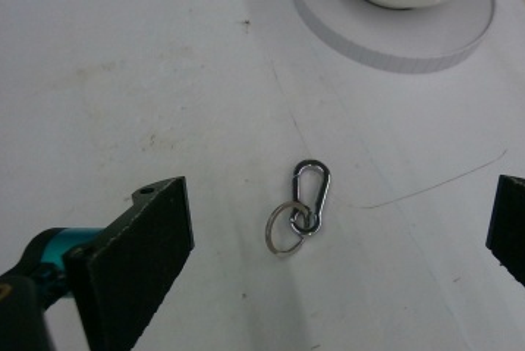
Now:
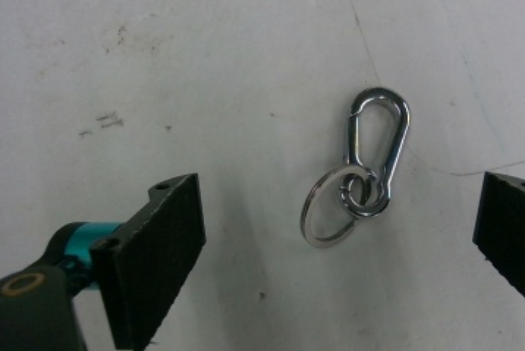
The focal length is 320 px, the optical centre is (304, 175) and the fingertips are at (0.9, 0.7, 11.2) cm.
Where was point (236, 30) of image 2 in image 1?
[223, 133]
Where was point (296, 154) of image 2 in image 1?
[262, 203]
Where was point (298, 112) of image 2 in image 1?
[262, 177]
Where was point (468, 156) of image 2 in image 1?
[370, 196]
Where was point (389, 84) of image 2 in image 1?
[317, 157]
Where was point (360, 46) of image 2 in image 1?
[298, 137]
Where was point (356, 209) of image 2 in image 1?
[302, 231]
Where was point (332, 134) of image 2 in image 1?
[284, 189]
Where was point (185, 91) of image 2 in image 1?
[191, 170]
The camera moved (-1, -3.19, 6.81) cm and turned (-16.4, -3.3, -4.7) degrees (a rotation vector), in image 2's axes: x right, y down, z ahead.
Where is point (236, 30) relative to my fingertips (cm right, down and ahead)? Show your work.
Same point in image 1: (223, 133)
Lens distortion: small
Without the rotation = (223, 133) rotated by (16.4, 3.3, 4.7) degrees = (244, 28)
Disparity in x = 244 - 236 = 8 px, too small to triangulate
Depth ≈ 12.2 cm
Right of the camera = (x - centre x) · depth / focal length = (236 - 304) · 12.2 / 320 = -2.6 cm
Down from the camera = (y - centre y) · depth / focal length = (30 - 175) · 12.2 / 320 = -5.5 cm
Offset = (right, down, depth) - fingertips = (-2.6, -5.5, 12.2) - (0.9, 0.7, 11.2) = (-3.5, -6.2, 1.0) cm
Between the fingers? no
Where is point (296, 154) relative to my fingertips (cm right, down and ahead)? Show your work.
Same point in image 1: (262, 203)
Lens distortion: small
Without the rotation = (262, 203) rotated by (16.4, 3.3, 4.7) degrees = (282, 108)
Disparity in y = 108 - 154 = -46 px
Pixels from centre = 108 - 175 = -67 px
Depth = (focal length · move down - pixels from centre · move ahead) / disparity = (320 · (-3.19) - (-67) · 6.81) / (-46) = (-1020.8 - (-456.27)) / (-46) = -564.53 / (-46) = 12.3 cm
Right of the camera = (x - centre x) · depth / focal length = (296 - 304) · 12.3 / 320 = -0.3 cm
Down from the camera = (y - centre y) · depth / focal length = (154 - 175) · 12.3 / 320 = -0.8 cm
Offset = (right, down, depth) - fingertips = (-0.3, -0.8, 12.3) - (0.9, 0.7, 11.2) = (-1.2, -1.5, 1.1) cm
Between the fingers? maybe
